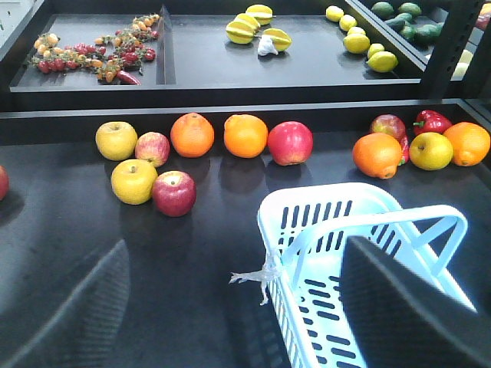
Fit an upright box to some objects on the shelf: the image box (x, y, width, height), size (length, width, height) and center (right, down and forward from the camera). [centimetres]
red apple: [152, 170, 44, 47], [7.1, 6.0, 6.6], [-12.4, 2.6, 66.7] cm
yellow apple: [110, 159, 48, 46], [7.5, 6.0, 6.6], [-19.9, 0.5, 68.2] cm

